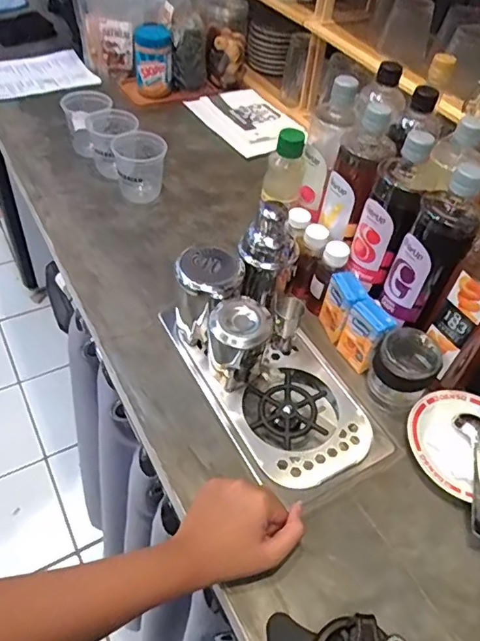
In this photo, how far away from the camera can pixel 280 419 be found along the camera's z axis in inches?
24.92

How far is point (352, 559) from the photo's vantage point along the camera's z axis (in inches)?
20.25

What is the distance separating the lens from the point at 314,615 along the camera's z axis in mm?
475

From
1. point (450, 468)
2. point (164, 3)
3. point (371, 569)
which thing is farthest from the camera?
point (164, 3)

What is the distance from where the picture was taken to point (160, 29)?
3.315 feet

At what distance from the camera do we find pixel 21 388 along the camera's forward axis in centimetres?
175.2

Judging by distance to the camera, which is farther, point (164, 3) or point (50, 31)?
point (50, 31)

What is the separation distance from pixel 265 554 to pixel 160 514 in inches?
8.27

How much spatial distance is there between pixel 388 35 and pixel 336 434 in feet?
2.308

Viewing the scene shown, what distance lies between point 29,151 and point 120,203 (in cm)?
18.9

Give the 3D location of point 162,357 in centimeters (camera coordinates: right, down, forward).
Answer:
(-9.9, 4.7, 64.8)

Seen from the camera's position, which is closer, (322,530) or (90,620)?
(90,620)

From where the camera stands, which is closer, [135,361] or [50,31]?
[135,361]

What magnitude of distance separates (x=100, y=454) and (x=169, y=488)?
0.919 feet

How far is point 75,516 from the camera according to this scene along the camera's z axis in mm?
1543

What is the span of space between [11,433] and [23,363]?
0.794 ft

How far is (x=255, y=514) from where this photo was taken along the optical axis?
47.9 cm

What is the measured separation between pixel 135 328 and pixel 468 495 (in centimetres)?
44.9

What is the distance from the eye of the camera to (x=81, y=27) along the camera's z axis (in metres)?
1.040

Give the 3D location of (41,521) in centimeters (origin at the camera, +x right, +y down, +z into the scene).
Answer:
(-59.1, 59.9, 152.3)

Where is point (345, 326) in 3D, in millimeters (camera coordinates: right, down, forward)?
(137, 8, 663)

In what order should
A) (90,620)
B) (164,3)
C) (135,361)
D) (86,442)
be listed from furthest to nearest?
(164,3), (86,442), (135,361), (90,620)

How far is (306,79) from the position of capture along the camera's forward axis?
1.051m
